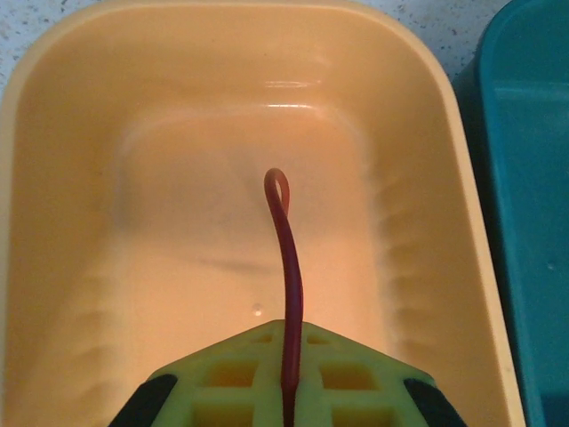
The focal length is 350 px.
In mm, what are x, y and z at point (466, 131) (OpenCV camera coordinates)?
(79, -36, 149)

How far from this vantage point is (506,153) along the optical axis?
205 mm

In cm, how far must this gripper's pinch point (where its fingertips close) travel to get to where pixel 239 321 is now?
8.0

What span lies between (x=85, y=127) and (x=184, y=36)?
0.057m

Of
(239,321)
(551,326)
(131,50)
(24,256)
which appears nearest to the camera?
(24,256)

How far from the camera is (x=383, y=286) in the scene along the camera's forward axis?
178 millimetres

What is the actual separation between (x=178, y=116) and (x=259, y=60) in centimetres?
5.2

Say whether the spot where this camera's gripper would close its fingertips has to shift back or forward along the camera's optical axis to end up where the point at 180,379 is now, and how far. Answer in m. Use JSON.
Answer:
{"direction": "back", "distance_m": 0.031}

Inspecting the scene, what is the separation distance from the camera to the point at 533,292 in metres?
0.191

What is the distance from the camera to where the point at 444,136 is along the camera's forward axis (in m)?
0.136

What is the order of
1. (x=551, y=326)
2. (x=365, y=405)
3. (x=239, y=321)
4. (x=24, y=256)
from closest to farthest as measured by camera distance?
1. (x=365, y=405)
2. (x=24, y=256)
3. (x=239, y=321)
4. (x=551, y=326)

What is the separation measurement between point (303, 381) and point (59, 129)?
0.129 meters

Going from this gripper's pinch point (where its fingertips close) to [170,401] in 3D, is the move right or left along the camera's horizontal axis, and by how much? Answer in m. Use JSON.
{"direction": "left", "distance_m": 0.020}

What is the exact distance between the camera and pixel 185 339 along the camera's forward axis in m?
0.163

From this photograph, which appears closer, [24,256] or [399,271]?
[24,256]

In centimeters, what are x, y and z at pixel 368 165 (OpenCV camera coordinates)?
(4.6, -2.5, 18.7)

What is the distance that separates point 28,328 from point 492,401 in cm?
15.7

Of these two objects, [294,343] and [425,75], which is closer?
[294,343]

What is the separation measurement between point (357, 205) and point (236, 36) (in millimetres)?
101

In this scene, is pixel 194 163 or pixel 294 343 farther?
pixel 194 163

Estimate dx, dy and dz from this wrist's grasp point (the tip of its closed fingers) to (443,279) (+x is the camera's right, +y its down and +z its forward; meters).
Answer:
(0.064, -0.007, 0.049)

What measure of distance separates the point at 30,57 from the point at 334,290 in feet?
0.514

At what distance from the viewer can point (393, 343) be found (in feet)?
0.566

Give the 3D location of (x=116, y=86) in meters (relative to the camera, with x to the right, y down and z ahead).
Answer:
(-0.073, -0.055, 0.149)

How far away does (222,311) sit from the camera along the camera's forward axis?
0.167 meters

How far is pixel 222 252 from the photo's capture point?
0.173 metres

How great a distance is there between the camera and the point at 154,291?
0.165m
